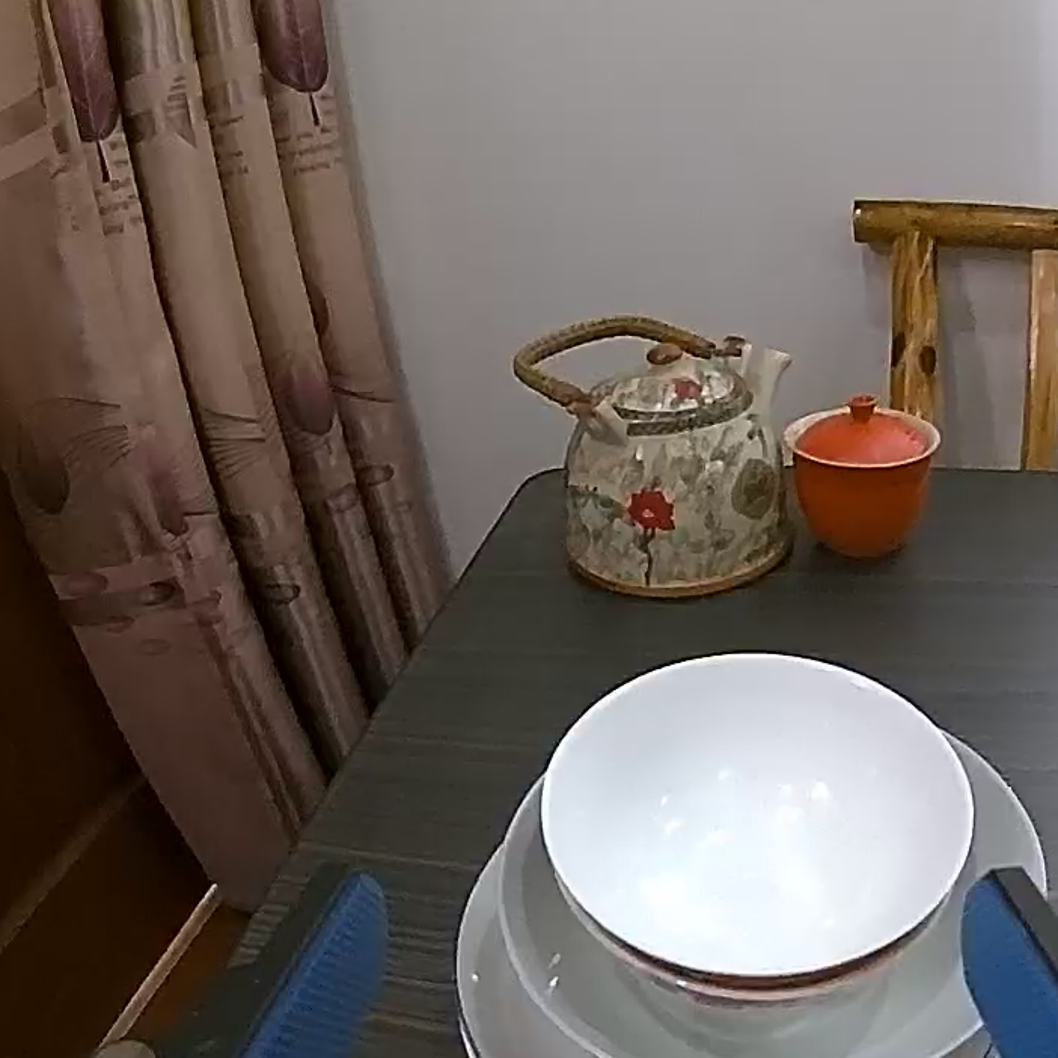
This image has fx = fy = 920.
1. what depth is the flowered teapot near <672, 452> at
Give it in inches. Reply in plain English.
The flowered teapot near <672, 452> is at a depth of 18.6in.
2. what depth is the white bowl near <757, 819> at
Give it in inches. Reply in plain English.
The white bowl near <757, 819> is at a depth of 9.5in.
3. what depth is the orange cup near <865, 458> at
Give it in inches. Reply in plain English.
The orange cup near <865, 458> is at a depth of 18.9in.
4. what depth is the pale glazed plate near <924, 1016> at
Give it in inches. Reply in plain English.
The pale glazed plate near <924, 1016> is at a depth of 8.1in.
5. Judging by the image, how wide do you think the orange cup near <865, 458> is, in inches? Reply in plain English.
Edge to edge, the orange cup near <865, 458> spans 3.2in.
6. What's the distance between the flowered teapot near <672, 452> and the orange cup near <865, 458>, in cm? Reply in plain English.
The actual distance between the flowered teapot near <672, 452> and the orange cup near <865, 458> is close to 10.4cm.
